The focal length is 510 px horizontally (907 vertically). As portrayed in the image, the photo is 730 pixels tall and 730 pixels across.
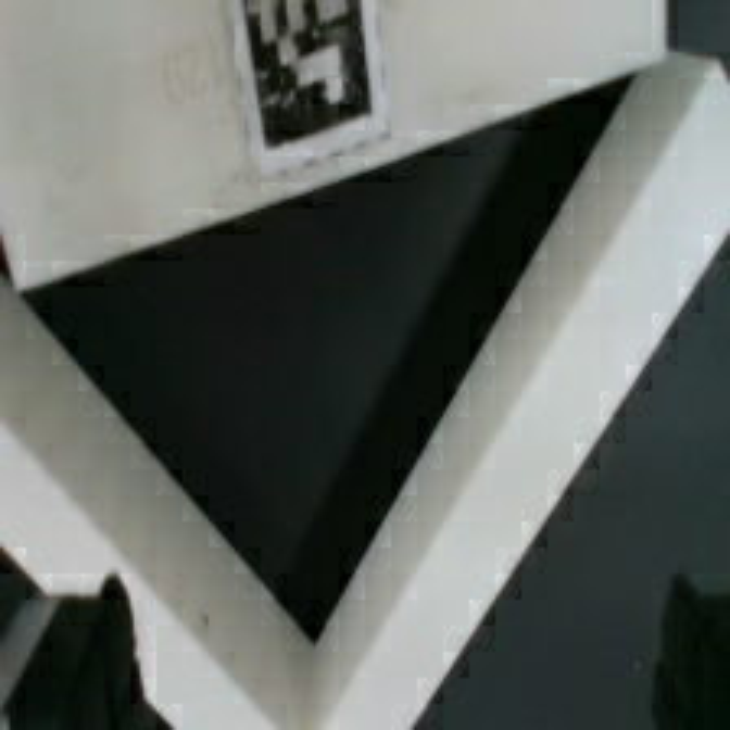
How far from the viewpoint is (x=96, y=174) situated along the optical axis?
0.307 ft

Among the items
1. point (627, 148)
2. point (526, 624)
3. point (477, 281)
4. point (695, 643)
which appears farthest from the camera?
point (526, 624)

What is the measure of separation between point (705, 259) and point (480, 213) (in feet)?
0.18

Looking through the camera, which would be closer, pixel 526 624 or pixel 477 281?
pixel 477 281

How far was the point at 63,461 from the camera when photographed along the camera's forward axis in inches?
5.43

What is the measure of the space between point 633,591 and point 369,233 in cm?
11.7

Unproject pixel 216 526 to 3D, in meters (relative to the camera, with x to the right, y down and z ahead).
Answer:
(-0.052, 0.032, 0.173)

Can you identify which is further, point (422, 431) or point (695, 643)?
point (422, 431)

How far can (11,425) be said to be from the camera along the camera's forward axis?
0.428ft

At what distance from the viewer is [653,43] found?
0.09 m

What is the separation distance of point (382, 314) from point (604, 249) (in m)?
0.06

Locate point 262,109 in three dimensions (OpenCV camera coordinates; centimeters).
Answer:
(-1.9, -2.5, 9.1)

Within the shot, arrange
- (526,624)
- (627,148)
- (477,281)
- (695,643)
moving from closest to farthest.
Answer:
(695,643) < (627,148) < (477,281) < (526,624)

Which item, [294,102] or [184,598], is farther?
[184,598]

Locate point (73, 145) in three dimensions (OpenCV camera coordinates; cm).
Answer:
(-5.3, -2.2, 9.2)

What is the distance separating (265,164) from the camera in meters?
0.09

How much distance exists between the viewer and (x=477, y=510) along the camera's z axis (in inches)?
5.45

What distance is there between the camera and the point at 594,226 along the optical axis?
0.429ft

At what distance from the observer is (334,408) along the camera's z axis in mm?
165

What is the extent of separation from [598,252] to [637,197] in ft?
0.04

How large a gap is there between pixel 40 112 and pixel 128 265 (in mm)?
65

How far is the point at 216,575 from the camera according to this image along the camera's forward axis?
16.3cm

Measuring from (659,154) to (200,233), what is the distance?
0.12m
